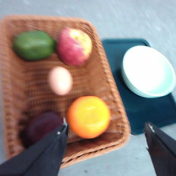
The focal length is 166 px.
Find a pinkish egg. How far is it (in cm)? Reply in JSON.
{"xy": [60, 80], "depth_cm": 32.1}
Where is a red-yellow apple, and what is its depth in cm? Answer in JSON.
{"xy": [74, 45], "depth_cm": 33.1}
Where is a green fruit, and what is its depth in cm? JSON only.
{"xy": [34, 44], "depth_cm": 32.0}
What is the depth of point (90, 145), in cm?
29.0
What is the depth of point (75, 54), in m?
0.338
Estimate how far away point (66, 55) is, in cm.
34.2
